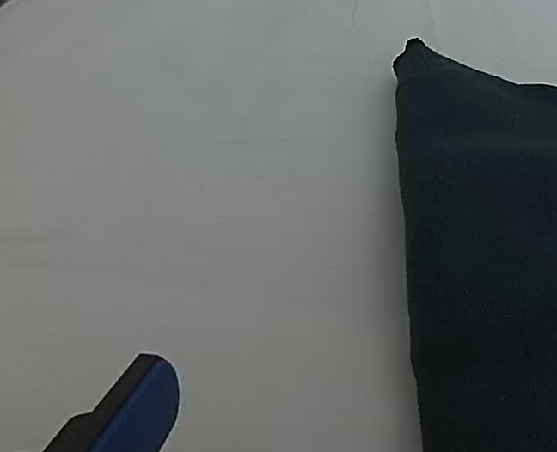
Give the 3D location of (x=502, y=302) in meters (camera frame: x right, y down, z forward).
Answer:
(0.097, 0.034, 0.214)

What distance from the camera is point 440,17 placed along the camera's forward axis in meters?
0.446

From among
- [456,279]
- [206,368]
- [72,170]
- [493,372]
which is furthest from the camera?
[72,170]

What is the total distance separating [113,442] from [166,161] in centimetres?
29.9

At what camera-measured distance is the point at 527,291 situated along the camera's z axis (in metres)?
0.214

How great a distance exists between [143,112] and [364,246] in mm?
225

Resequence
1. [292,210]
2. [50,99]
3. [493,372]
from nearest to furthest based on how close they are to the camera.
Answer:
[493,372], [292,210], [50,99]

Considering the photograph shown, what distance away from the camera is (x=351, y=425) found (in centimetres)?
23.0

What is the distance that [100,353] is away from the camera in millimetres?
276

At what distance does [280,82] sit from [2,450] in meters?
0.328

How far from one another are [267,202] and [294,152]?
47 millimetres

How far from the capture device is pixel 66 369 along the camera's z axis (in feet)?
0.891

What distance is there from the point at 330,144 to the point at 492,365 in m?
0.196

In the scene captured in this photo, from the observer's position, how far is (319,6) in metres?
0.487

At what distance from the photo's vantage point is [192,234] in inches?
12.62

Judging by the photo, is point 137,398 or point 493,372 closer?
point 137,398

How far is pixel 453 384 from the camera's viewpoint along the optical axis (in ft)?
0.657

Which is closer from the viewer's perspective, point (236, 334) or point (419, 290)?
point (419, 290)

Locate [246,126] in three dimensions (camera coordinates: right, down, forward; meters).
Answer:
(-0.024, -0.071, 0.378)

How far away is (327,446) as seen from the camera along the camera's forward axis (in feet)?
0.741

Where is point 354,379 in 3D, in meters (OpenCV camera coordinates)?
(0.035, 0.074, 0.245)

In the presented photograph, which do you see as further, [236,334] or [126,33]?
[126,33]

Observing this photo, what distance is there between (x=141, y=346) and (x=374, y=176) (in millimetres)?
174
